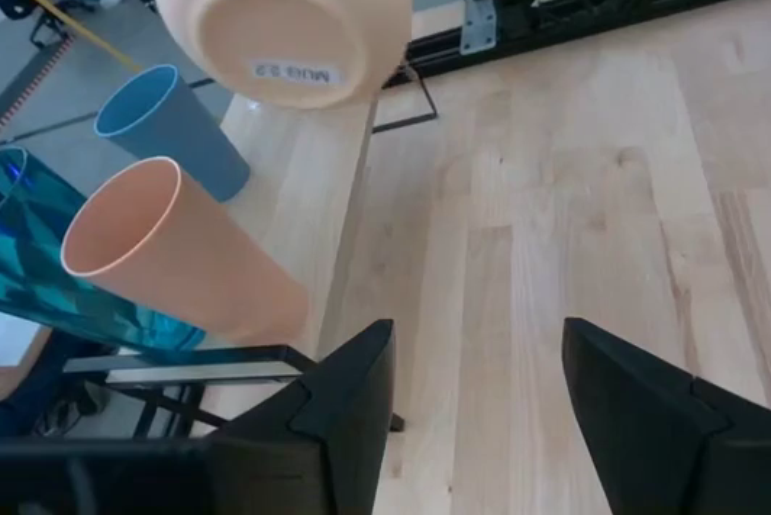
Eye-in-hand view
Is the gripper's horizontal pixel coordinate larger or smaller than the orange cup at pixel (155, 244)'s, when x is measured from the right edge of the camera image? -> Smaller
From the camera's view, which side of the teal tumbler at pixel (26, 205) should you push, right or left, to slide it toward the orange cup? -> Left
Suppose another picture is butted against this photo's right edge. Is the teal tumbler nearer that shared border than the opposite edge? -> No
